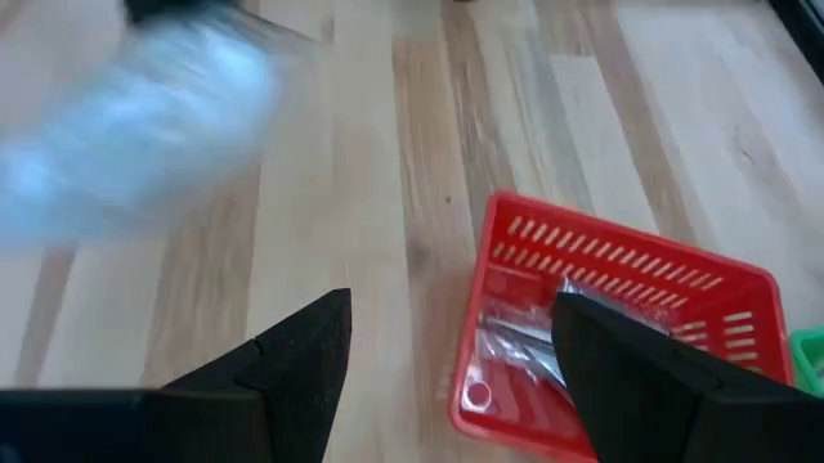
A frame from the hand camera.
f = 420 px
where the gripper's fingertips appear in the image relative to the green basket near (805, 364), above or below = Above.
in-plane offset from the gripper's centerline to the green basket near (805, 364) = Right by 17.0 cm, down by 6.7 cm.
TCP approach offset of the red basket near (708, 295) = 10.6 cm.
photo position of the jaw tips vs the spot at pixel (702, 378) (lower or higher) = Higher.
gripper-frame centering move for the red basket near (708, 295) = Right by 15.2 cm, down by 5.6 cm.
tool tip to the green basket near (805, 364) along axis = 6.2 cm.
